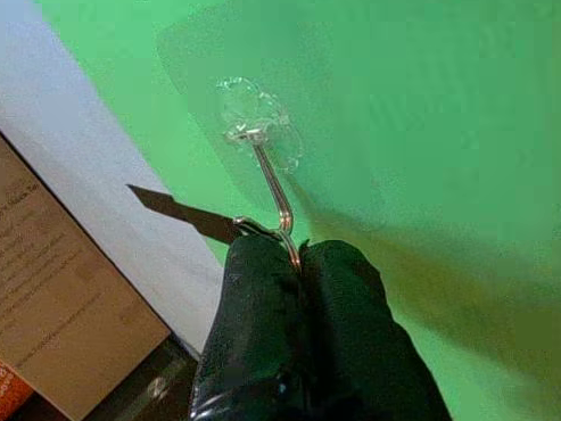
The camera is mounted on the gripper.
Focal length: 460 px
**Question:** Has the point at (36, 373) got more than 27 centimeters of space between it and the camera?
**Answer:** Yes

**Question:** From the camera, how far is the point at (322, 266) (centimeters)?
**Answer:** 8.8 centimeters

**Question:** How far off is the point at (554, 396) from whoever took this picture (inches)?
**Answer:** 3.7 inches

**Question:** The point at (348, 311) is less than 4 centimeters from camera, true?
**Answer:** No

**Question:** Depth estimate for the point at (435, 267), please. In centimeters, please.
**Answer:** 9.3 centimeters

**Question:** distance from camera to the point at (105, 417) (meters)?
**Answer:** 0.547 meters

